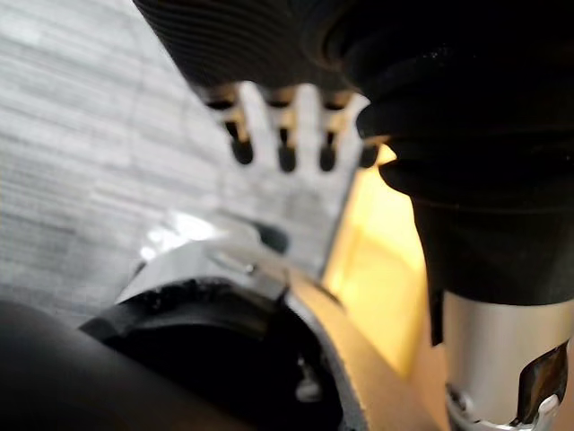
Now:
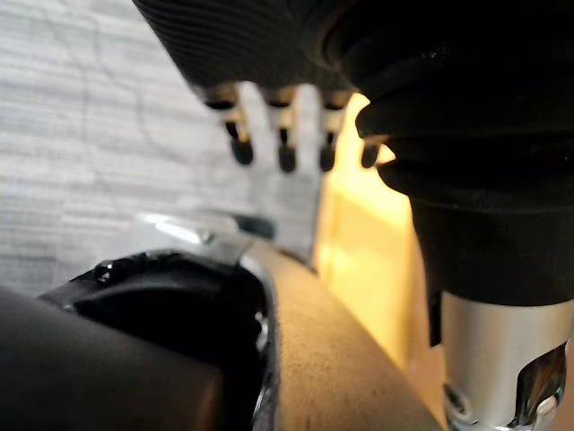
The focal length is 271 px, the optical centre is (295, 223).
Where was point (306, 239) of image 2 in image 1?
[318, 258]
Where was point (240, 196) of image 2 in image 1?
[263, 204]
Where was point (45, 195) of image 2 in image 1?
[80, 170]
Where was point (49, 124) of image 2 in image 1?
[99, 105]
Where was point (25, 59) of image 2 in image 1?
[89, 41]
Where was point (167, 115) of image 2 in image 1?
[209, 116]
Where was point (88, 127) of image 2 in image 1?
[134, 114]
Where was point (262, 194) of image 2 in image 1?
[284, 207]
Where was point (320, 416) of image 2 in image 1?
out of view
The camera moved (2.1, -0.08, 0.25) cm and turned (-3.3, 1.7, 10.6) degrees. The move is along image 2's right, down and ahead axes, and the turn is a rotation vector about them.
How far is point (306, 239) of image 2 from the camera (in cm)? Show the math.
Match in image 1: (318, 258)
Lens distortion: small
Corrected for the turn = (318, 258) rotated by (3.3, -1.7, -10.6) degrees = (314, 238)
Disparity in x = 314 − 306 = 8 px, too small to triangulate
Depth ≈ 64.3 cm
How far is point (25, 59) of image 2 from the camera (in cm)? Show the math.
Match in image 1: (89, 41)
Lens distortion: small
Corrected for the turn = (89, 41) rotated by (3.3, -1.7, -10.6) degrees = (34, 58)
Disparity in x = 34 − 25 = 9 px, too small to triangulate
Depth ≈ 48.1 cm
